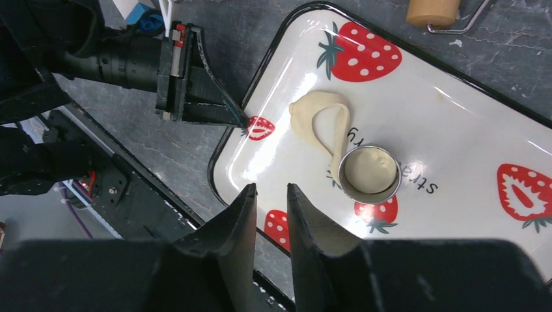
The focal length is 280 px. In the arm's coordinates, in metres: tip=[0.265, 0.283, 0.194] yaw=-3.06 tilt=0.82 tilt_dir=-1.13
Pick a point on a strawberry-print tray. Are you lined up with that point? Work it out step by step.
Strawberry-print tray: at (470, 146)
Going straight down, the gripper lands at: (331, 152)
Error right in the picture ≈ 0.133 m
Error up in the picture ≈ 0.011 m
Picture right, in the arm's axes = (cos(yaw), sin(yaw)) = (cos(-3.06), sin(-3.06)) = (-0.997, -0.082)
Picture up, in the arm's axes = (-sin(yaw), cos(yaw)) = (0.082, -0.997)
Move = error right × picture right + error up × picture up = 0.133 × (-0.997, -0.082) + 0.011 × (0.082, -0.997) = (-0.132, -0.022) m
Target = tip + move = (0.265, 0.283) + (-0.132, -0.022) = (0.133, 0.261) m
Length of the move = √((-0.132)² + (-0.022)²) = 0.134 m
Lined up (within 0.02 m)? 0.134 ≥ 0.02, so no
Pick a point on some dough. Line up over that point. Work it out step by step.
Dough: at (319, 100)
Going straight down, the gripper lands at: (331, 152)
Error right in the picture ≈ -0.015 m
Error up in the picture ≈ 0.058 m
Picture right, in the arm's axes = (cos(yaw), sin(yaw)) = (cos(-3.06), sin(-3.06)) = (-0.997, -0.082)
Picture up, in the arm's axes = (-sin(yaw), cos(yaw)) = (0.082, -0.997)
Move = error right × picture right + error up × picture up = -0.015 × (-0.997, -0.082) + 0.058 × (0.082, -0.997) = (0.020, -0.057) m
Target = tip + move = (0.265, 0.283) + (0.020, -0.057) = (0.285, 0.226) m
Length of the move = √(0.020² + (-0.057)²) = 0.060 m
Lined up before moving (within 0.02 m)? 0.060 ≥ 0.02, so no
